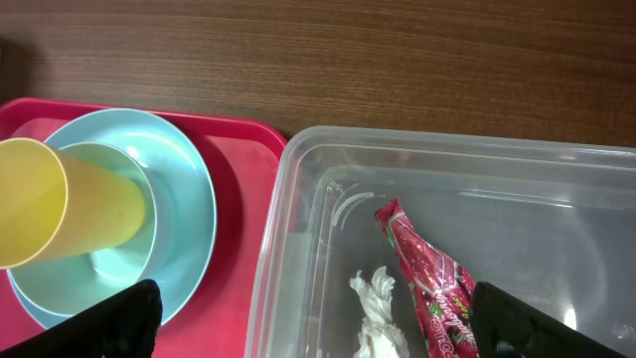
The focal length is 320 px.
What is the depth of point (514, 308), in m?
0.075
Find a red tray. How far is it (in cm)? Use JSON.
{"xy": [239, 144], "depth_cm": 26.4}
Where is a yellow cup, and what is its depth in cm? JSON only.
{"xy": [72, 205], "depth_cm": 17.9}
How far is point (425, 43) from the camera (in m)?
0.259
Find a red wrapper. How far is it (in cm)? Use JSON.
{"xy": [440, 281], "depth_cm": 20.8}
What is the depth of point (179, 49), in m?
0.291
